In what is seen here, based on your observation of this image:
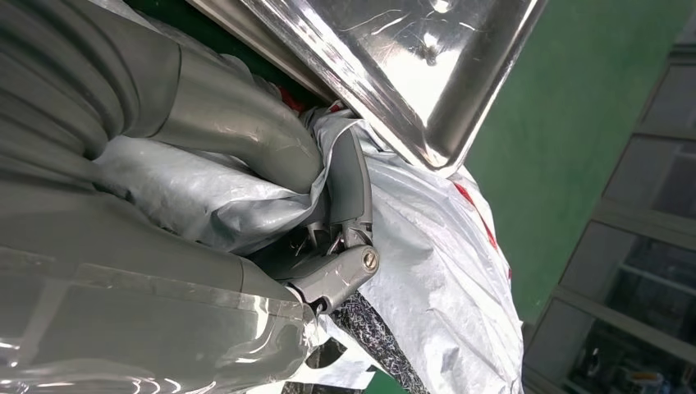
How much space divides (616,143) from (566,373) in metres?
2.916

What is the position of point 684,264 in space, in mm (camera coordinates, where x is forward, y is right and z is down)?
(2626, 2427, 494)

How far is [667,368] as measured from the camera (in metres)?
2.521

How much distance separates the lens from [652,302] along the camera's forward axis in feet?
8.755

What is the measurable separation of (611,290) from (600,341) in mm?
400

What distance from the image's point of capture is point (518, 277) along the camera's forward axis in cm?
58.6

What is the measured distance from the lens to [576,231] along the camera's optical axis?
65.9cm

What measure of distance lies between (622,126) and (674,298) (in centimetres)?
281.0

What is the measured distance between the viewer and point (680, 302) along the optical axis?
2569mm

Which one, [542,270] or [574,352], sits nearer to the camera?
[542,270]

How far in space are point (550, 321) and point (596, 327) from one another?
1.061 ft

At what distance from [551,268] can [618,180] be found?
3.018 m

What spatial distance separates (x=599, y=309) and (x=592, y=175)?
9.201 feet

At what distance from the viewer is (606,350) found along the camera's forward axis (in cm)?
275.1

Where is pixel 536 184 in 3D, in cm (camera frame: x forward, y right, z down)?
(54.2, 27.9, -1.8)

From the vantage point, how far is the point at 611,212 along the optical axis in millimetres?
2968

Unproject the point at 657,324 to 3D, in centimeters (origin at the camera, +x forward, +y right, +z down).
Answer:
(260.7, 221.6, 92.0)

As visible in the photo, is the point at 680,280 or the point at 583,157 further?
the point at 680,280

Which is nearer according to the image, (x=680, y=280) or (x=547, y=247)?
(x=547, y=247)

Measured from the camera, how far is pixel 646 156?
115.72 inches

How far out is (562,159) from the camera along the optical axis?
566mm
